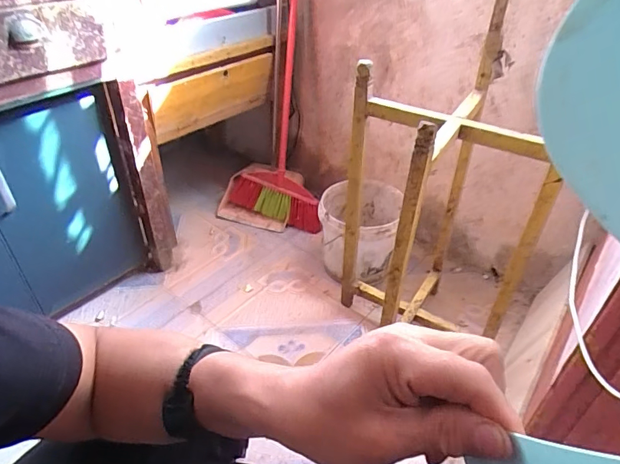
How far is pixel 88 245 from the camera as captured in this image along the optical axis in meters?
1.200

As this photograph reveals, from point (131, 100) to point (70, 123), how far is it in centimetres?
14.9

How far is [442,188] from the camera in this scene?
139.5 centimetres

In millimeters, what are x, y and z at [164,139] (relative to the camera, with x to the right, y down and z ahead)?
(-447, -285, 1339)

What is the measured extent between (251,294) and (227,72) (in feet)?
2.320

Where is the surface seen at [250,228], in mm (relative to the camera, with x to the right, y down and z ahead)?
(-223, -12, 1629)

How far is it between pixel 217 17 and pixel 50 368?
1.236 m

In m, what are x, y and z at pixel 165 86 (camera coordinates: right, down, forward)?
(-0.402, -0.407, 1.218)

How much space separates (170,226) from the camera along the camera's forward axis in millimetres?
1368

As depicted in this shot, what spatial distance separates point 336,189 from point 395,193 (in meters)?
0.194

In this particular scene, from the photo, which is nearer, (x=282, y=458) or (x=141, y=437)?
(x=141, y=437)

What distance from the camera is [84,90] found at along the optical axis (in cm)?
99.2

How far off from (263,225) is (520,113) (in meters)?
0.931

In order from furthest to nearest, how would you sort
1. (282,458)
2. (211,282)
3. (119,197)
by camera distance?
(211,282) > (119,197) > (282,458)

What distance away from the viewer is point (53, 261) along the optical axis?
1123 mm

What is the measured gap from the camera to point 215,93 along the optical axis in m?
1.367

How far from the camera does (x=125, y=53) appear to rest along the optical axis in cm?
100.6

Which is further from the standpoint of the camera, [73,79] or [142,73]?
[142,73]

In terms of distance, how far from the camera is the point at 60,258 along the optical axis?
1.140 metres

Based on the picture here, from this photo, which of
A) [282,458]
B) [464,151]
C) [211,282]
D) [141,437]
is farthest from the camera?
[211,282]

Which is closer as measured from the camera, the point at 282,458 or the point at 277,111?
the point at 282,458

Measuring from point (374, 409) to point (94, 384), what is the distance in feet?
0.876

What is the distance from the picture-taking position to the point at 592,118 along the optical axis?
168 mm
